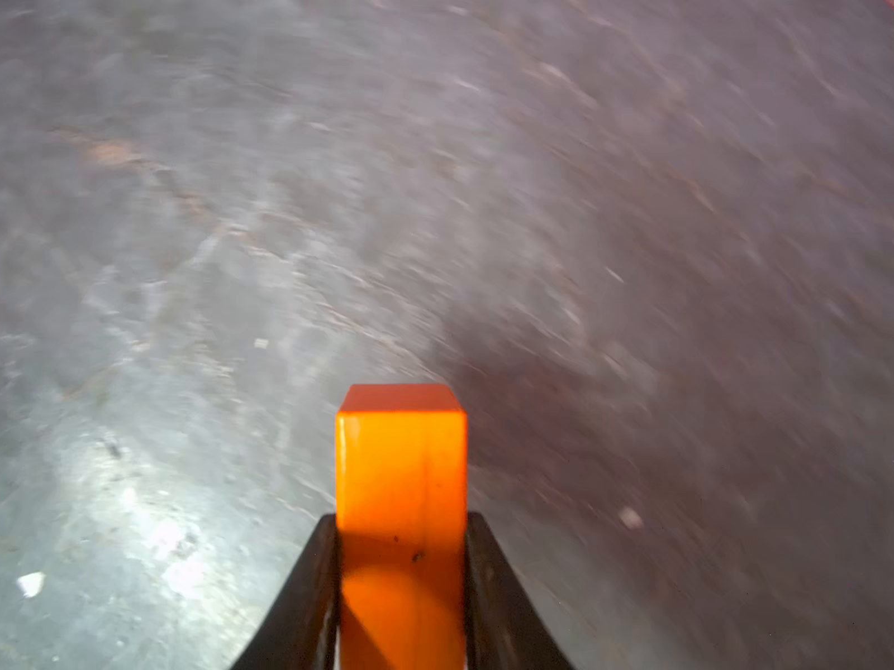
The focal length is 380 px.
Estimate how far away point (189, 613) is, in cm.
14.6
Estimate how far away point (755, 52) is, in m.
0.191
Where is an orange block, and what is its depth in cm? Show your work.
Location: (402, 424)
Endpoints: (337, 527), (465, 527)
Apparent size = 465 - 337 = 128 px
Actual size ~ 2.8 cm
Depth = focal length * actual size / apparent size = 380 * 2.8 / 128 = 8.3 cm
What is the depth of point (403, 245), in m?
0.170
